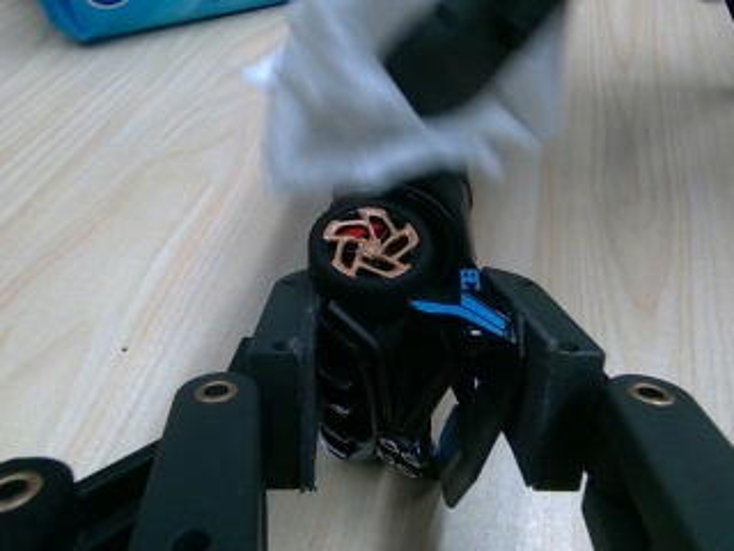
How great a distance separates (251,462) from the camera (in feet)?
0.17

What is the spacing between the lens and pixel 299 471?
0.237ft

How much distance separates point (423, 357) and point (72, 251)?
0.14 meters

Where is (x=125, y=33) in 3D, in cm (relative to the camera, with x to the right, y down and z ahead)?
(-12.8, -12.8, 25.8)

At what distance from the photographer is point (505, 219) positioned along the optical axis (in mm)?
186

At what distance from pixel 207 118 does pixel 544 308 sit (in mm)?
184

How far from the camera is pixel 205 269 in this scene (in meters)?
0.17

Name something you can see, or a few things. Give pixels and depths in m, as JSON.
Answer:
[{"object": "black toy car", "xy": [393, 334], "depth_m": 0.074}]

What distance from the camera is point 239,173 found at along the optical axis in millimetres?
195

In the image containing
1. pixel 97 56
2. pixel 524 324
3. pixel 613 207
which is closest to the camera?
pixel 524 324

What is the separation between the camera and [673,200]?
0.20 m

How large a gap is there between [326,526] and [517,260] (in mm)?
105

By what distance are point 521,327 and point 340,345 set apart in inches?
1.10

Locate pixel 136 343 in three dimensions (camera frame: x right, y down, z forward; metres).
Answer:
(-0.069, 0.020, 0.147)

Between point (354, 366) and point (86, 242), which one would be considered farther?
point (86, 242)

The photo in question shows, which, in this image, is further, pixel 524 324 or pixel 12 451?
pixel 12 451

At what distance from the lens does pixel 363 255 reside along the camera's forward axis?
0.07m

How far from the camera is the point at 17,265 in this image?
163 mm
